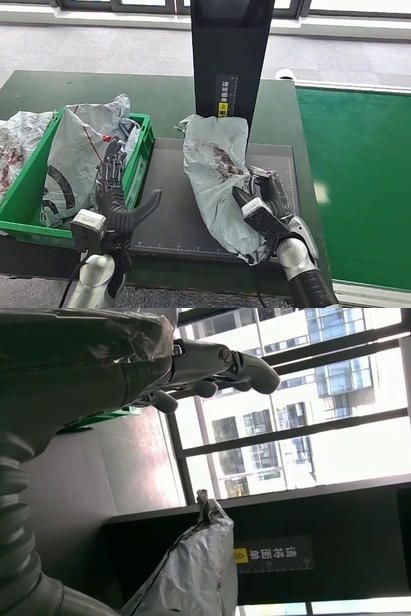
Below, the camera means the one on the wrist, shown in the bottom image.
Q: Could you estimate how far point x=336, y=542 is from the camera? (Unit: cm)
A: 33.6 centimetres
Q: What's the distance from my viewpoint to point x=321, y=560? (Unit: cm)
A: 34.3 centimetres
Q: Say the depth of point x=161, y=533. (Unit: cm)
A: 39.2 centimetres
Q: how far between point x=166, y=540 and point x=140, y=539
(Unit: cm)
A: 4.2 centimetres
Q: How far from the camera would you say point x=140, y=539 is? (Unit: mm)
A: 402 millimetres
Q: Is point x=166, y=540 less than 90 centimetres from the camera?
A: Yes
